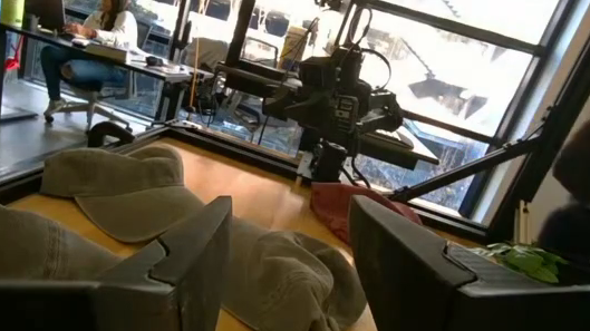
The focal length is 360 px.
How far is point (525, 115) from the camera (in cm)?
325.5
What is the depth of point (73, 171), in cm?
46.5
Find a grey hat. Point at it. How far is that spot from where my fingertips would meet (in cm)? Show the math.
Where the fingertips would meet: pixel (294, 211), depth ≈ 11.0 cm
Grey hat: pixel (127, 190), depth ≈ 45.9 cm
Forward = object depth - fingertip depth = 45.9 - 11.0 = 34.9 cm
Right of the fingertips ≈ -18.0 cm
Down from the fingertips ≈ 3.4 cm
Straight-line distance = sqrt(forward^2 + right^2 + down^2) = sqrt(34.9^2 + (-18.0)^2 + 3.4^2) = 39.4 cm
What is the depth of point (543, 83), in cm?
313.9
